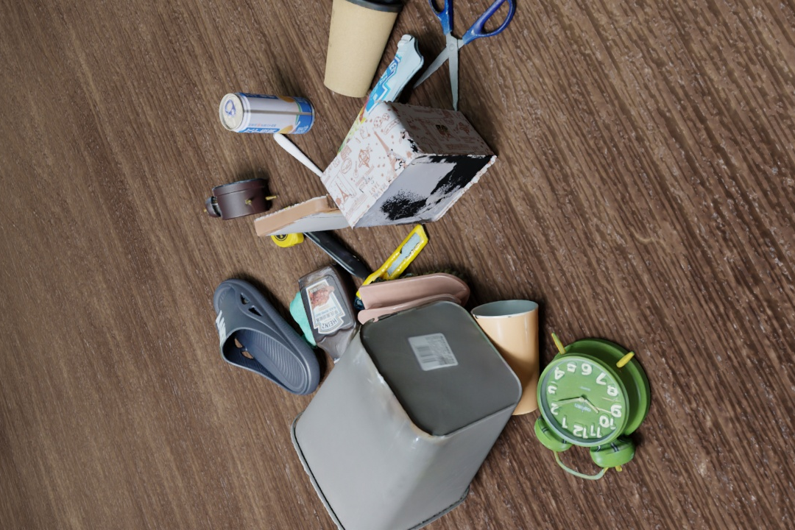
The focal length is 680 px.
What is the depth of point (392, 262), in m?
0.906
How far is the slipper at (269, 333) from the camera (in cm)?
106.6
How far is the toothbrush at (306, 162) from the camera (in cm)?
100.0
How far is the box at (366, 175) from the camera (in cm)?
82.7
